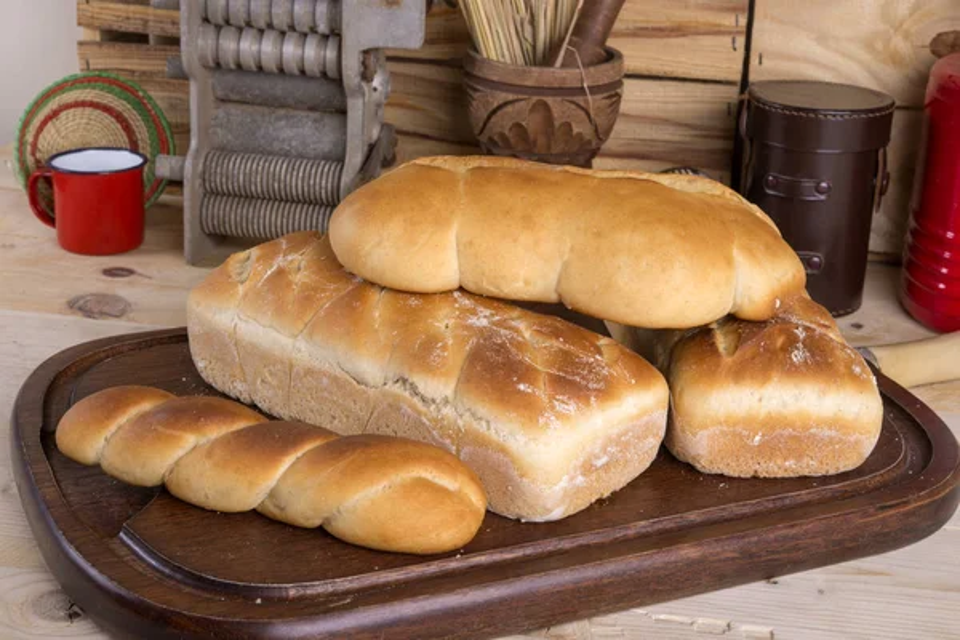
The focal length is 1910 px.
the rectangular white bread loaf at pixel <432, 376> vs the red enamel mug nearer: the rectangular white bread loaf
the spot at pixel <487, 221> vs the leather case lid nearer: the spot at pixel <487, 221>
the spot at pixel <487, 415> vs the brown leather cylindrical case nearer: the spot at pixel <487, 415>
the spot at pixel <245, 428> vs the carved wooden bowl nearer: the spot at pixel <245, 428>
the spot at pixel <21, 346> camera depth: 4.2 feet
